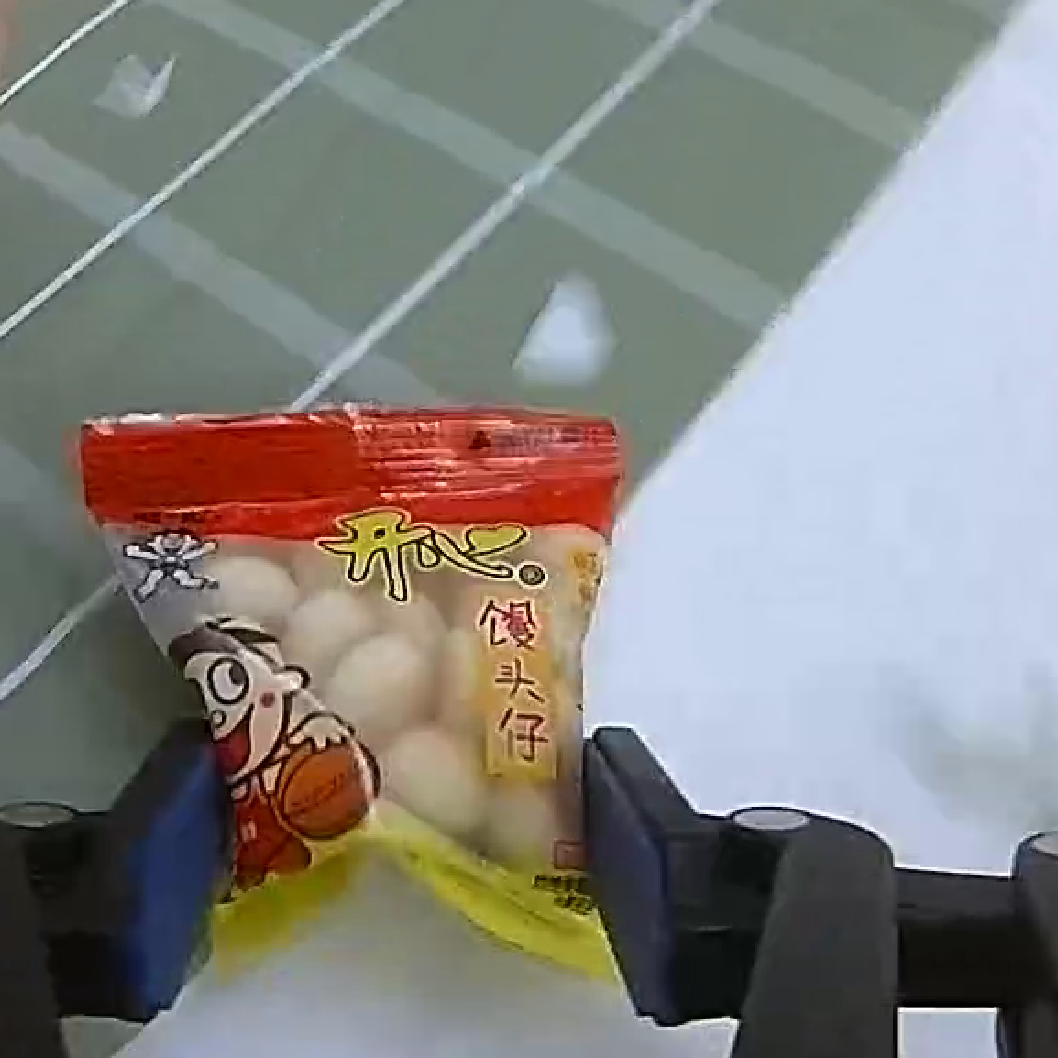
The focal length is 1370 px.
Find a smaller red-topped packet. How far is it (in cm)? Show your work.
Location: (373, 598)
Opposite edges: (337, 867), (352, 407)
Size in the image = √((352 - 337)² + (867 - 407)²) = 460 px
Physical size ≈ 5.0 cm
Depth = focal length · physical size / size in the image = 1370 · 5.0 / 460 = 14.9 cm
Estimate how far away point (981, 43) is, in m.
0.235
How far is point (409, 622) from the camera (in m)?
0.142
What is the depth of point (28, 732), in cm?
18.0
